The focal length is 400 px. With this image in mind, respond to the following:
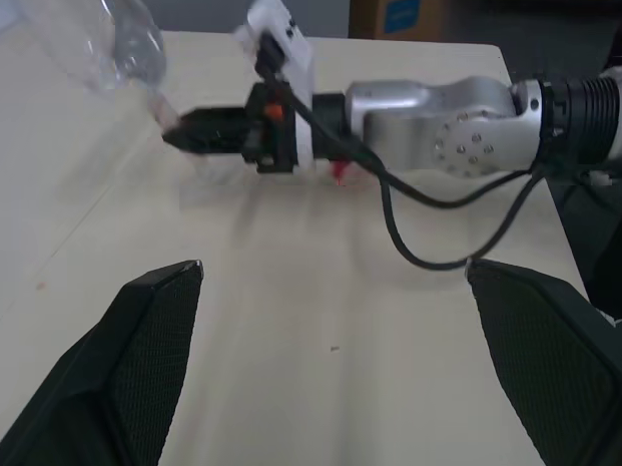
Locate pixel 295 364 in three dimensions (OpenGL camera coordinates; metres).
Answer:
(-0.009, -0.079, -0.235)

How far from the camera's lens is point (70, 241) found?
0.31 metres

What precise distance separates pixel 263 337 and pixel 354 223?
117 millimetres

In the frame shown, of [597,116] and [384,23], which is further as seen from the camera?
[384,23]

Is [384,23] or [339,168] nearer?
[339,168]

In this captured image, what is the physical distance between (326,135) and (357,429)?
0.18 meters

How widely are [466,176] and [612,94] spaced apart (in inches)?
3.73

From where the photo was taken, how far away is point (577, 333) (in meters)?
0.07

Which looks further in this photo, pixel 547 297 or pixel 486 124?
pixel 486 124

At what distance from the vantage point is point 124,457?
6.2cm

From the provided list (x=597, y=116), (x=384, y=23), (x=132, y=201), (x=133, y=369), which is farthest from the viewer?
(x=384, y=23)

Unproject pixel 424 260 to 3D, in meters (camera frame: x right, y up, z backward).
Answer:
(0.082, -0.020, -0.286)

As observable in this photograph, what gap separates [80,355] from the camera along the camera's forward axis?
61mm

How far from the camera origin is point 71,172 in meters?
0.37

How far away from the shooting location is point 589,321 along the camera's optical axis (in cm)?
6.7

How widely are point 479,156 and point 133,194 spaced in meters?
0.28

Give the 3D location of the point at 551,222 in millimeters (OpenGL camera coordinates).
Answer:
(189, 8, -310)

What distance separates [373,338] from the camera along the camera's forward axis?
24.7 cm

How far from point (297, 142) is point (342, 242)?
0.08m

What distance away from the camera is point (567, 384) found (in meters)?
0.07

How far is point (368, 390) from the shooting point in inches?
8.84

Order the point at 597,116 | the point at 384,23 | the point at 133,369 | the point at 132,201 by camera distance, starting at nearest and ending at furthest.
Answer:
the point at 133,369 → the point at 597,116 → the point at 132,201 → the point at 384,23

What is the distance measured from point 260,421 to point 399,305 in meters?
0.11
